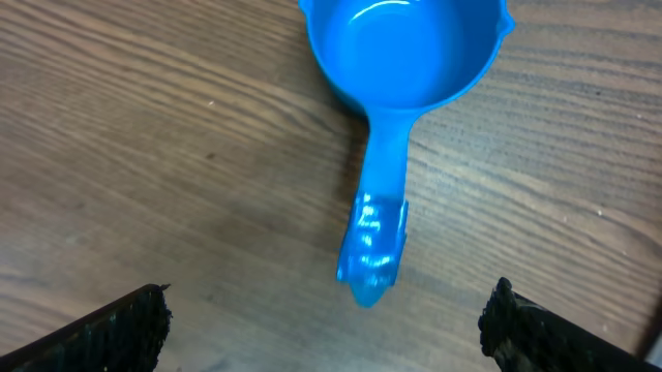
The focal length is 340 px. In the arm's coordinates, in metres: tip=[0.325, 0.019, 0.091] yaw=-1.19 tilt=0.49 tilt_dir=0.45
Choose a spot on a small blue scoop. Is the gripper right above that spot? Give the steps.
Small blue scoop: at (405, 51)
Spot straight below the gripper: (334, 266)
Error right in the picture ~ 0.038 m
Error up in the picture ~ 0.115 m
Picture right, in the arm's axes = (cos(yaw), sin(yaw)) = (cos(-1.19), sin(-1.19)) = (0.372, -0.928)
Picture up, in the arm's axes = (-sin(yaw), cos(yaw)) = (0.928, 0.372)
Move = error right * picture right + error up * picture up = 0.038 * (0.372, -0.928) + 0.115 * (0.928, 0.372) = (0.121, 0.008) m
Target = tip + move = (0.325, 0.019) + (0.121, 0.008) = (0.446, 0.027) m
Length of the move = sqrt(0.121**2 + 0.008**2) = 0.121 m
Lined up (within 0.02 m)? 0.121 >= 0.02, so no
